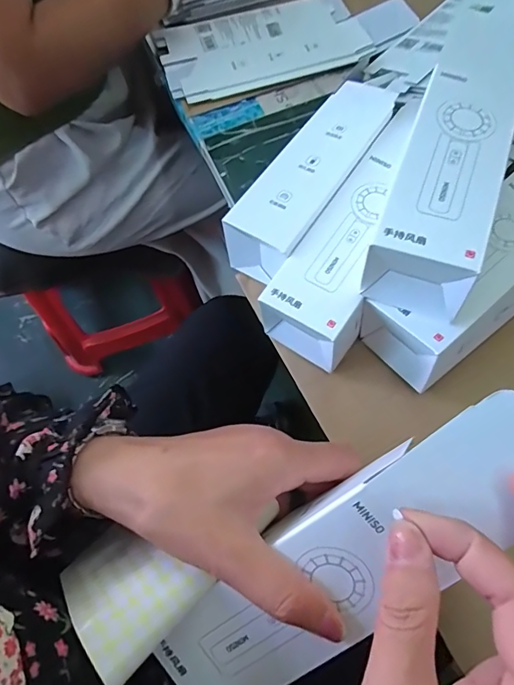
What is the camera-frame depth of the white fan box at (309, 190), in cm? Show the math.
Edge pixels: (369, 85), (233, 268)
True size parallel to the image plane ≈ 19.5 cm
Size in pixels = sqrt((369 - 233)^2 + (268 - 85)^2) = 228 px
Focal length ≈ 450 px
Depth = focal length * true size / size in pixels = 450 * 19.5 / 228 = 38.5 cm
